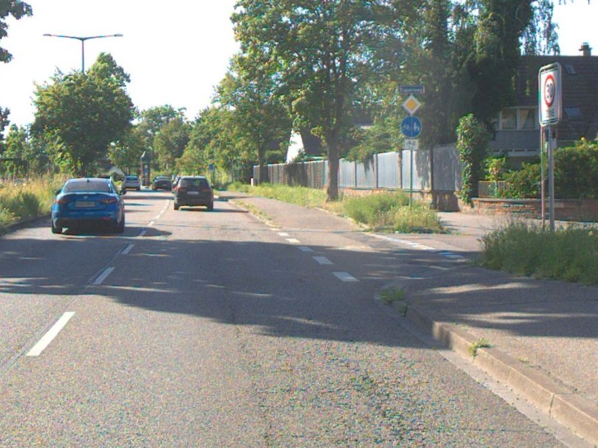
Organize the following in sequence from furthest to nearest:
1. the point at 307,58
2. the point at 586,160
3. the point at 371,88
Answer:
1. the point at 371,88
2. the point at 307,58
3. the point at 586,160

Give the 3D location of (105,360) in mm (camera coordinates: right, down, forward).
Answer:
(-1685, 1132, 9497)

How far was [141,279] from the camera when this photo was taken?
16.6m

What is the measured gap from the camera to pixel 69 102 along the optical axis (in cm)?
7576

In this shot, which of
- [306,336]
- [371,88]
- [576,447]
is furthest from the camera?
[371,88]

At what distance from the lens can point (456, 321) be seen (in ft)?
36.3

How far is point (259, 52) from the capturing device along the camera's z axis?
44590 mm

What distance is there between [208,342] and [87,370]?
5.91 ft

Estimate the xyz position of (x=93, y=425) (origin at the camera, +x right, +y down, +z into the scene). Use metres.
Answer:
(-1.31, 1.22, 6.97)

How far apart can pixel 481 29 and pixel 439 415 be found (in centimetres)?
4463

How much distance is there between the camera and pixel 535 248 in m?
16.6

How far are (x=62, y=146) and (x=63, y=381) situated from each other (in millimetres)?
71289

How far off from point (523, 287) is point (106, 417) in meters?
7.98

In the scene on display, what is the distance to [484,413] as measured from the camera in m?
7.41

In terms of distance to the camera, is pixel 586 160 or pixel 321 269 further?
pixel 586 160

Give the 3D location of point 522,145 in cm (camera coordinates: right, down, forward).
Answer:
(1275, -427, 6361)

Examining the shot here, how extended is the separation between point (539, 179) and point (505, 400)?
24.6 m

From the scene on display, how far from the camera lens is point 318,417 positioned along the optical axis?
23.8 feet

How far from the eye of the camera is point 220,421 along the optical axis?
7.04 metres

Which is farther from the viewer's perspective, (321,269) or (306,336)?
(321,269)

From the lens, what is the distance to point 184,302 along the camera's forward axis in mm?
13609

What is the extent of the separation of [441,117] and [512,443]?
3817cm

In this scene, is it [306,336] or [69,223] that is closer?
[306,336]
